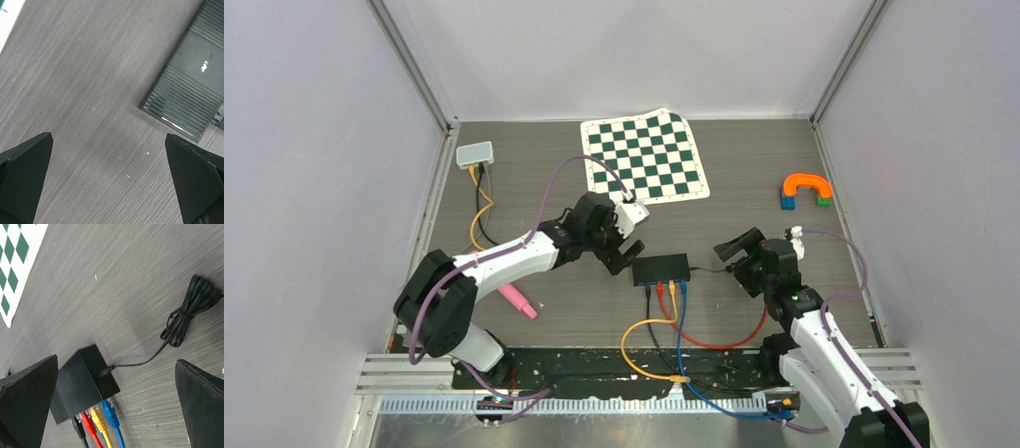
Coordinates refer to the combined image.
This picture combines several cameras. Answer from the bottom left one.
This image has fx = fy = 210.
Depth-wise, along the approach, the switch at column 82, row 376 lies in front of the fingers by 3.9 cm.
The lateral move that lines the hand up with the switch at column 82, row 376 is 4.0 cm left.
